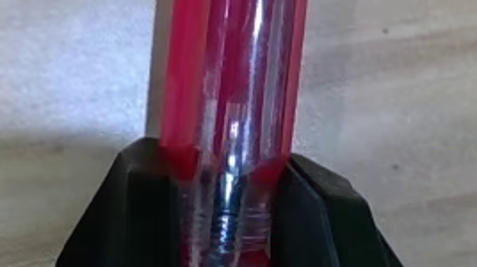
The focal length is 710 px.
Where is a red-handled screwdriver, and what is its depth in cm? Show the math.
Position in the image: (234, 25)
Opposite edges: (168, 62), (297, 75)
Size in the image = sqrt((297 - 168)^2 + (75 - 62)^2) = 130 px
Real size: about 2.0 cm
Depth = focal length * real size / size in the image = 710 * 2.0 / 130 = 10.9 cm
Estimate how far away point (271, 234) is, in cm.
11.1
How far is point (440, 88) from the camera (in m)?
0.130
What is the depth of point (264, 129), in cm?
10.7
